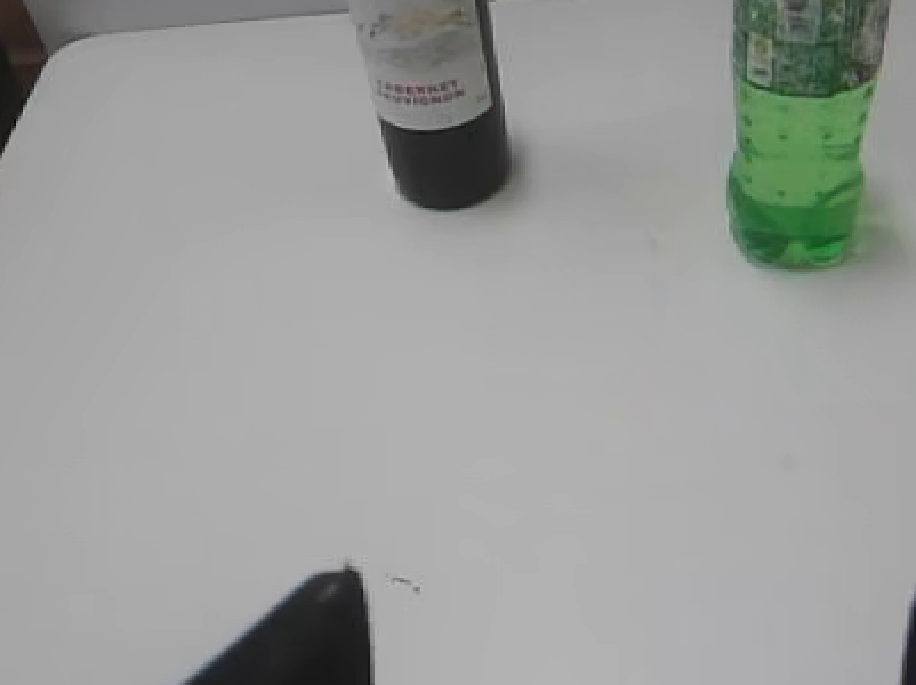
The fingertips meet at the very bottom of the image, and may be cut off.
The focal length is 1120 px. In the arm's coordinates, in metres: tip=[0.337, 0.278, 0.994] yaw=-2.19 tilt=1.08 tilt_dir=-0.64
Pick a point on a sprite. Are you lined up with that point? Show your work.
Sprite: pixel (809, 37)
Where the gripper would land if lowered straight down: below the image
Error right in the image ≈ 0.069 m
Error up in the image ≈ 0.293 m
Image right, in the arm's axes = (cos(yaw), sin(yaw)) = (cos(-2.19), sin(-2.19)) = (-0.580, -0.814)
Image up, in the arm's axes = (-sin(yaw), cos(yaw)) = (0.814, -0.580)
Move = error right * image right + error up * image up = 0.069 * (-0.580, -0.814) + 0.293 * (0.814, -0.580) = (0.198, -0.226) m
Target = tip + move = (0.337, 0.278) + (0.198, -0.226) = (0.535, 0.052) m
Distance to move = sqrt(0.198^2 + (-0.226)^2) = 0.300 m
Lined up (within 0.02 m)? 0.300 >= 0.02, so no
